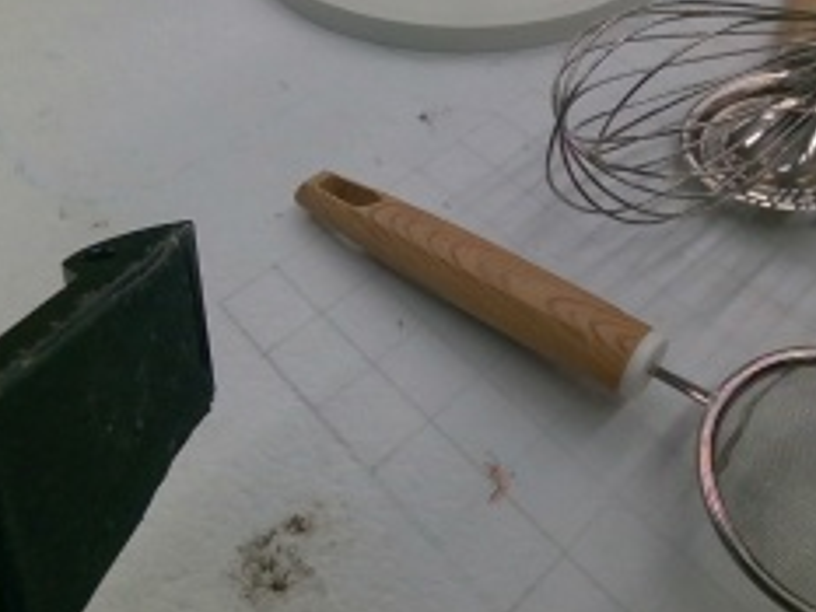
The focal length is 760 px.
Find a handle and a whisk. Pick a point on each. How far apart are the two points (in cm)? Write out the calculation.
Handle: at (534, 306), depth ≈ 19.9 cm
Whisk: at (649, 159), depth ≈ 26.8 cm
Gap across the image ≈ 6.2 cm
Depth gap = 26.8 - 19.9 = 6.9 cm
Distance = √(gap across the image² + depth gap²) = √(6.2² + 6.9²) = 9.3 cm
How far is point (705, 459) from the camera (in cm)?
17.6
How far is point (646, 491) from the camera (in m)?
0.191
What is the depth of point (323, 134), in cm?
27.3
